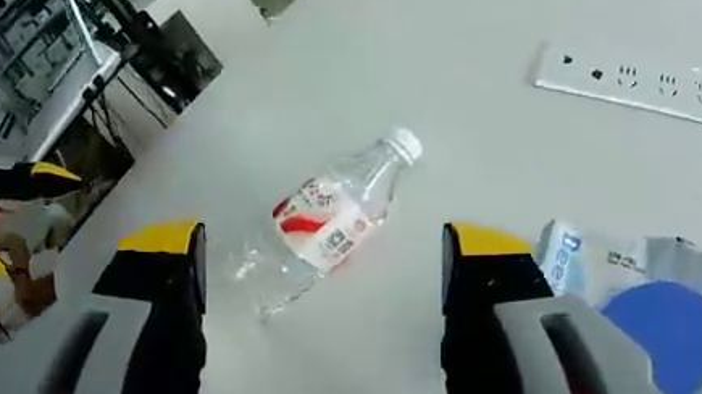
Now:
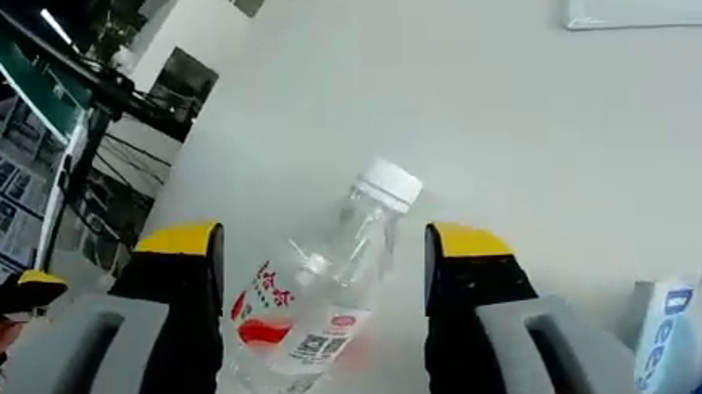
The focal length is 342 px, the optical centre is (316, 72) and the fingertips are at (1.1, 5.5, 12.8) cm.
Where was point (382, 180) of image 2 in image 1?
[400, 138]
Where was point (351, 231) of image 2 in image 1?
[376, 165]
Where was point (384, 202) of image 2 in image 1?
[399, 153]
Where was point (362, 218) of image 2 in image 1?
[385, 159]
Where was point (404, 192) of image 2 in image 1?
[411, 150]
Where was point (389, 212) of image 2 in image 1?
[401, 160]
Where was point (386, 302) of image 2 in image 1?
[388, 224]
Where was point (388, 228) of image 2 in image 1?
[396, 172]
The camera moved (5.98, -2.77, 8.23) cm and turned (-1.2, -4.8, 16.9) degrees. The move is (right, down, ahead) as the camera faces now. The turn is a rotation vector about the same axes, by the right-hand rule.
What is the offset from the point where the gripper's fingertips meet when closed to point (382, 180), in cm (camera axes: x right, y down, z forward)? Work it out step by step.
Match in image 1: (400, 138)
Lens distortion: small
Corrected for the turn = (400, 138) rotated by (1.2, 4.8, -16.9) degrees = (445, 100)
Parallax in y = 100 − 180 = -80 px
Pixels from centre = 100 − 72 = 28 px
Depth = (focal length × move down − pixels from centre × move ahead) / parallax = (342 × (-2.77) − 28 × 8.23) / (-80) = (-947.34 − 230.44) / (-80) = -1177.78 / (-80) = 14.7 cm
Right of the camera ≈ 3.0 cm
Down from the camera ≈ 4.9 cm
Offset = (right, down, depth) − fingertips = (3.0, 4.9, 14.7) − (1.1, 5.5, 12.8) = (1.9, -0.6, 1.9) cm
Would closing now pinch that exact spot? no
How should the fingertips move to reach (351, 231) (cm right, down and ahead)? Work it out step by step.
Match in image 1: (376, 165)
Lens distortion: too large to triangulate
Estimated depth ≈ 13.8 cm
Right of the camera ≈ 1.5 cm
Down from the camera ≈ 7.0 cm
Offset = (right, down, depth) − fingertips = (1.5, 7.0, 13.8) − (1.1, 5.5, 12.8) = (0.4, 1.5, 1.0) cm
Would closing now pinch that exact spot? maybe
